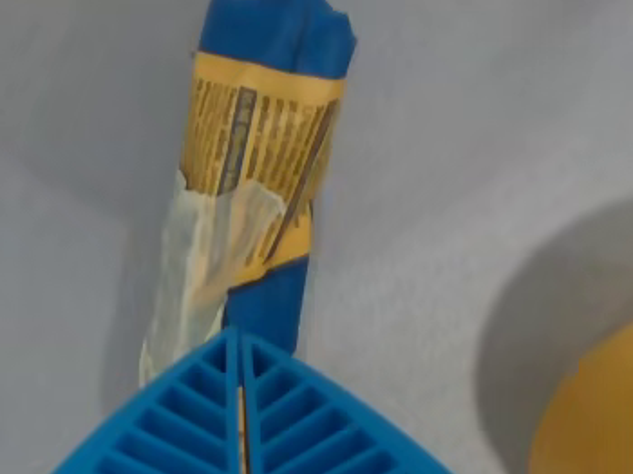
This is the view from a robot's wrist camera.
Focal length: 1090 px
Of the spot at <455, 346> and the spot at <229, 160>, the spot at <455, 346> is lower.
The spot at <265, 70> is 0.035m above the table.
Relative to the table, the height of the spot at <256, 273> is 0.023m.
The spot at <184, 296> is 0.036m above the table.
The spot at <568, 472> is 0.024m above the table.
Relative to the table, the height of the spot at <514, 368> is 0.000m.
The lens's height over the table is 0.237m.
